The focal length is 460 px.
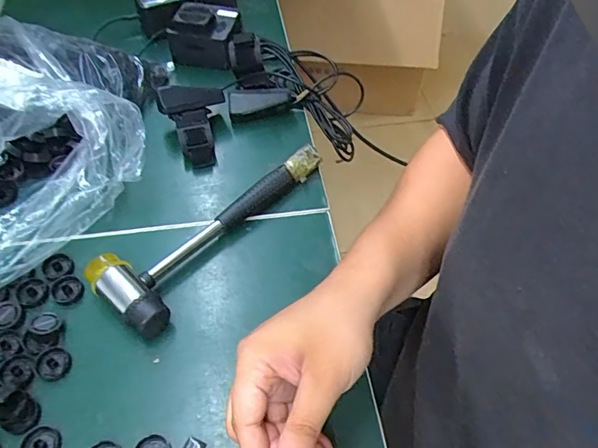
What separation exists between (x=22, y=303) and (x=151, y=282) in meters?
0.11

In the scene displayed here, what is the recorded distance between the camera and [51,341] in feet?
1.22

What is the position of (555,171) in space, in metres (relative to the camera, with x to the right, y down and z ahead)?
(0.123, -0.025, 0.220)

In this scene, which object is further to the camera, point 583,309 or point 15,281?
point 15,281

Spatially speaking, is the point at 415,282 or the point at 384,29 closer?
the point at 415,282

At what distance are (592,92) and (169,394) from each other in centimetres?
33.6

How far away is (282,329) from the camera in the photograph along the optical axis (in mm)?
281

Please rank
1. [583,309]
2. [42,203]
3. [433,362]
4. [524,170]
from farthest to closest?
[42,203]
[433,362]
[524,170]
[583,309]

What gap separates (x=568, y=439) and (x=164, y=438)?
0.26 m

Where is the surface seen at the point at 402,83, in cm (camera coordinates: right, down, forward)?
(31.4, -42.3, 138.7)

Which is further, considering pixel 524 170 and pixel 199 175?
pixel 199 175

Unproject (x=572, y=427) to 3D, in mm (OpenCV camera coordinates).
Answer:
(127, 94, 212)

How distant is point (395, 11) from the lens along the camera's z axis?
50.59 inches

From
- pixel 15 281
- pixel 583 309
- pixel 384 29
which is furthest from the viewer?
pixel 384 29

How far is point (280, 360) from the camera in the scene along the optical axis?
274 millimetres

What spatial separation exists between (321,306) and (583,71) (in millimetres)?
187

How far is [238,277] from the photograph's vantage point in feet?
1.37

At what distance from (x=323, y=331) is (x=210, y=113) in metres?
0.33

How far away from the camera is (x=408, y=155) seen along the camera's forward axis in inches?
66.46

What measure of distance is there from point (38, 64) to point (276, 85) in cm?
24.8

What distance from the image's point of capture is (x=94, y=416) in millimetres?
346

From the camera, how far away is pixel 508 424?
254 millimetres

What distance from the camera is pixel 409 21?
1.28 m
